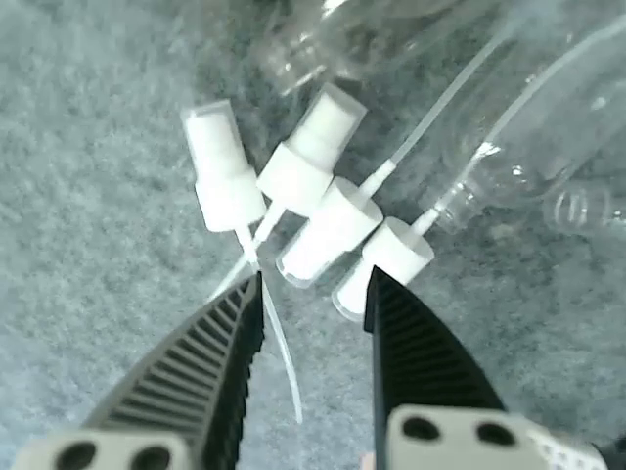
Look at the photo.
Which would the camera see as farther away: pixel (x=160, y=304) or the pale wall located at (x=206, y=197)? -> not in view
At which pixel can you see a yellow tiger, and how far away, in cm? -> no yellow tiger visible
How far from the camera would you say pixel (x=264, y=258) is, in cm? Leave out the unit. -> 17.1
